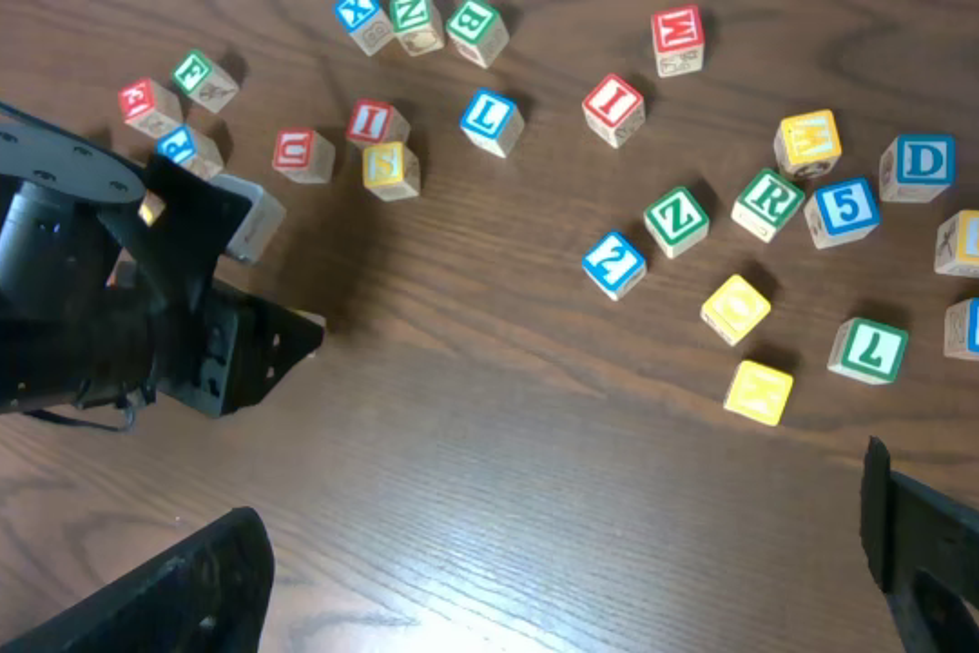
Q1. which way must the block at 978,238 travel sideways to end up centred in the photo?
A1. Left.

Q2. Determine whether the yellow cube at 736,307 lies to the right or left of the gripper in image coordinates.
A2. Right.

